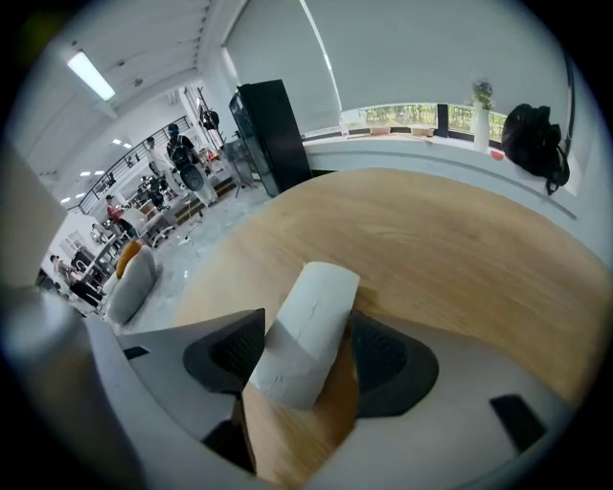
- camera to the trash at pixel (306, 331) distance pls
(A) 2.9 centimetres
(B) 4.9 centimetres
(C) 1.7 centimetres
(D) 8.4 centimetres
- (D)
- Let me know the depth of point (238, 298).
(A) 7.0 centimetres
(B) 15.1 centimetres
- (B)
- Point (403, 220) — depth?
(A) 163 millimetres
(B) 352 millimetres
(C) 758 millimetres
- (A)
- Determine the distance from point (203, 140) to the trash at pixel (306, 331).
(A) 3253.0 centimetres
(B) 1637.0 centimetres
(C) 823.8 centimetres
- (C)
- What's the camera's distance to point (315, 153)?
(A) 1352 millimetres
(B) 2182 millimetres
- (A)
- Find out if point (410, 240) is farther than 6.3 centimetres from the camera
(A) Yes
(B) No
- (A)
